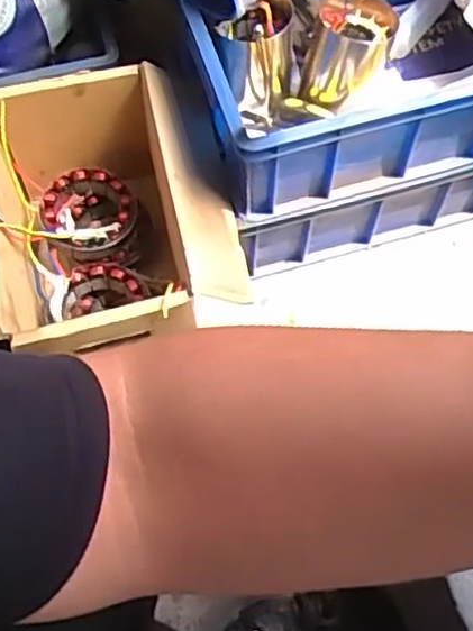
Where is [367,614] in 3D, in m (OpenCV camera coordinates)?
(0.117, 0.263, 0.687)

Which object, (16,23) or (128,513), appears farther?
(16,23)

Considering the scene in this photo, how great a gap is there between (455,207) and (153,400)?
76.7 centimetres

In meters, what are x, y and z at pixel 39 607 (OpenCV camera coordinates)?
(-0.073, 0.107, 0.289)

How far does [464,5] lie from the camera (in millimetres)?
836

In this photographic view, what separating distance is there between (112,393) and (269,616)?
0.562 meters

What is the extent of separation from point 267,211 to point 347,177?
0.321 ft

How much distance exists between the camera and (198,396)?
282 mm

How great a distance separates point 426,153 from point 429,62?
15.9 cm

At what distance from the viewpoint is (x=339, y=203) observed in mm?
848

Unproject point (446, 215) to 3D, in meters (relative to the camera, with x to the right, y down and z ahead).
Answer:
(0.277, -0.134, 0.970)

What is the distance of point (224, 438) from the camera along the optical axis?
27.6 centimetres

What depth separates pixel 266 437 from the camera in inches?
10.70

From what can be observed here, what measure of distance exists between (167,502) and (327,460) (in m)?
0.062

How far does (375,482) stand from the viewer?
0.261 meters

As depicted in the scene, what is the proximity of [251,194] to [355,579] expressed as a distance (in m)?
0.544

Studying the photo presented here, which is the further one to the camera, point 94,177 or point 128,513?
point 94,177

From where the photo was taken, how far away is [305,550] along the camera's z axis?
0.912ft

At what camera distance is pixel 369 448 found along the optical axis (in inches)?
10.23

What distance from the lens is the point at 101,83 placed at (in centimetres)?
85.0
